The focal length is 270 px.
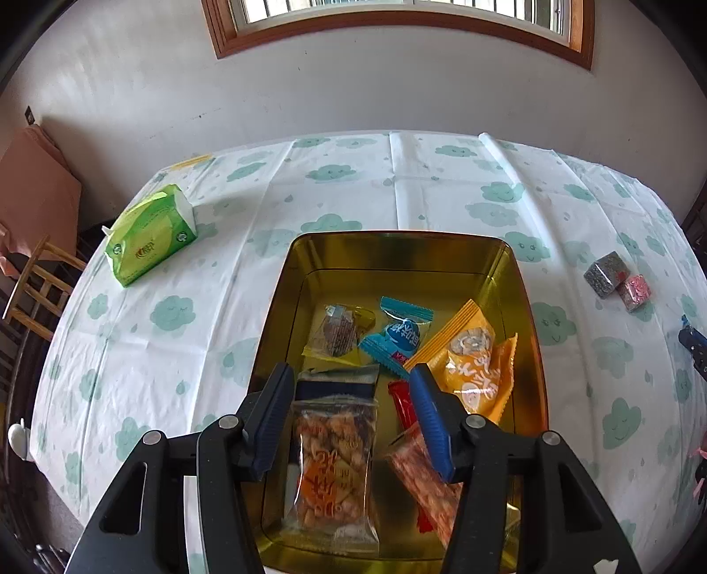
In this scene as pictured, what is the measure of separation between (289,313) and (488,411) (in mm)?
157

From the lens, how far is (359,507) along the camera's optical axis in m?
0.12

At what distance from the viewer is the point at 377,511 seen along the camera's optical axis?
139 millimetres

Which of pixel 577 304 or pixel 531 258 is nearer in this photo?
pixel 577 304

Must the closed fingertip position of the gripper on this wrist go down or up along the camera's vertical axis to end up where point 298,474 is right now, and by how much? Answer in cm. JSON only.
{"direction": "down", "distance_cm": 6.4}

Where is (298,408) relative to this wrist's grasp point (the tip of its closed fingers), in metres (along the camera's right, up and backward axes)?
(-0.033, -0.031, -0.025)

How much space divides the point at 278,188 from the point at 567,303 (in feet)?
1.22

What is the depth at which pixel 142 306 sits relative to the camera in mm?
259

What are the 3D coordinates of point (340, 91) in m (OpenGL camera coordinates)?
(-0.044, 0.811, -0.832)

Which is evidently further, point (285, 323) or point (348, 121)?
point (348, 121)

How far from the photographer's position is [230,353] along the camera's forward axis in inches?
8.50

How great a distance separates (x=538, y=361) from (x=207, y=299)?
0.946 ft

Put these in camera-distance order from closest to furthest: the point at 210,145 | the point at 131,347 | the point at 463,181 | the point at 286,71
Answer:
the point at 131,347, the point at 463,181, the point at 286,71, the point at 210,145

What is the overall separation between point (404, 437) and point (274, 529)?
116 millimetres

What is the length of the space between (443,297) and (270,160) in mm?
357

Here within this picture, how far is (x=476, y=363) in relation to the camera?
0.15 metres

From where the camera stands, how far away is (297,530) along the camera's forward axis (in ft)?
0.37

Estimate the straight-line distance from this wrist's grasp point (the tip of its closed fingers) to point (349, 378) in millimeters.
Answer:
51

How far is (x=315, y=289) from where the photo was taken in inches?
9.42

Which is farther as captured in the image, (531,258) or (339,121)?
(339,121)

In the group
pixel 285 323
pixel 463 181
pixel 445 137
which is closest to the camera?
pixel 285 323

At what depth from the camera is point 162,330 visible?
23.6 cm

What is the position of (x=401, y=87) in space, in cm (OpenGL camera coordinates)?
(18.6, 81.3, -79.4)

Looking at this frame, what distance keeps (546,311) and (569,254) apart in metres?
0.10

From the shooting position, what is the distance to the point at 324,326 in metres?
0.19

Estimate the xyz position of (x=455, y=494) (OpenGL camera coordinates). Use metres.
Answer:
(0.058, -0.109, -0.117)

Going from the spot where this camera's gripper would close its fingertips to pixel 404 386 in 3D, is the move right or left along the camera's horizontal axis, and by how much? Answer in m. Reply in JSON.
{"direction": "right", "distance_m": 0.036}
